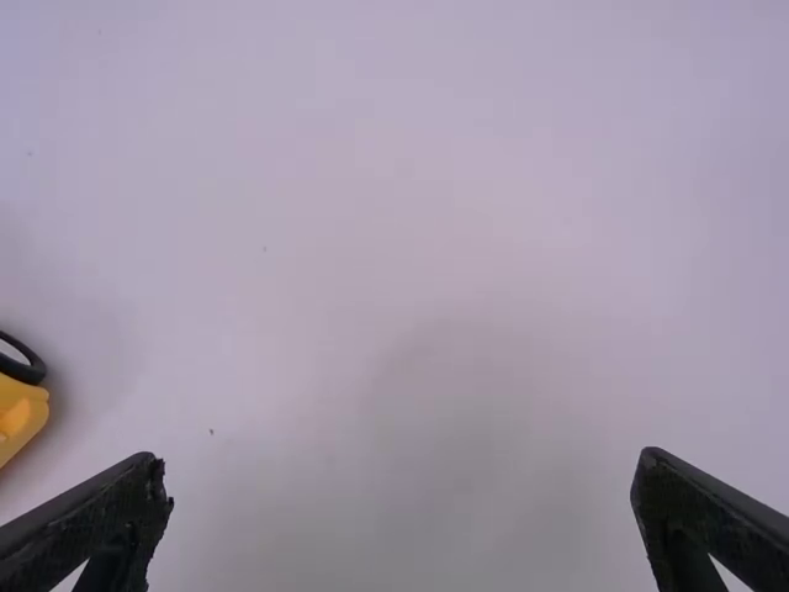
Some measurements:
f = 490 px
Q: Was the camera aimed too far right to have the car near (22, 370) centred?
A: yes
Q: Say someone nudges the small yellow plastic block near (22, 401) straight away from the middle of the picture. Would it slide right or left?
A: left
Q: Pulling the small yellow plastic block near (22, 401) to centre it in the picture: is the leading edge its left or right side?
A: right
